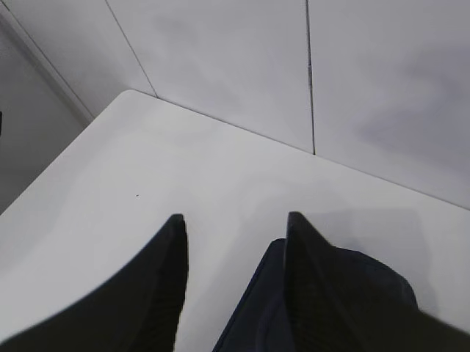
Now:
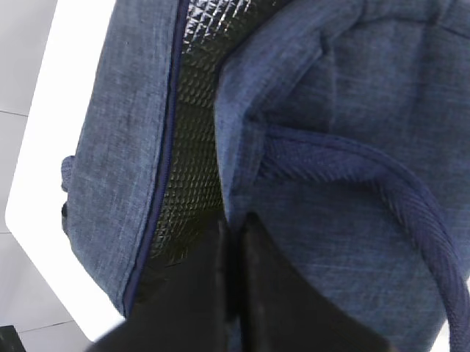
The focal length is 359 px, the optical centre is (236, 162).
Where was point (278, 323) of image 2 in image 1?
on the gripper
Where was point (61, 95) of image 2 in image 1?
[81, 165]
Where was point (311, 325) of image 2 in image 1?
on the gripper
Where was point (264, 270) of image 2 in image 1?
on the gripper
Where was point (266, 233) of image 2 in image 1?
on the gripper
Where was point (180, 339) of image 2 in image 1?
on the gripper
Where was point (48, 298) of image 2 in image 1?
out of view
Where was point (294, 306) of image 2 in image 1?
on the gripper
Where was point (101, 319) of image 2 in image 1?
out of view
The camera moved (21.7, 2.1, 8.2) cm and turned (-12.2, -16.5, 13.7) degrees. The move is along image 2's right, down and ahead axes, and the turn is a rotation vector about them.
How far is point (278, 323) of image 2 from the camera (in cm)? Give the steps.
Match in image 1: it moves with the camera, so can't triangulate
Depth by eye ≈ 6.3 cm
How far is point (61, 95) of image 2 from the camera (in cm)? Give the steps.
Match in image 1: (81, 165)
Lens distortion: small
Corrected for the turn = (81, 165) rotated by (12.2, 16.5, -13.7) degrees = (187, 113)
Parallax in x = 187 - 61 = 126 px
Pixels from centre = 187 - 236 = -49 px
Depth = (focal length * move right - pixels from centre * move ahead) / parallax = (359 * 21.7 - (-49) * 8.2) / 126 = (7790.3 - (-401.8)) / 126 = 8192.1 / 126 = 65.0 cm
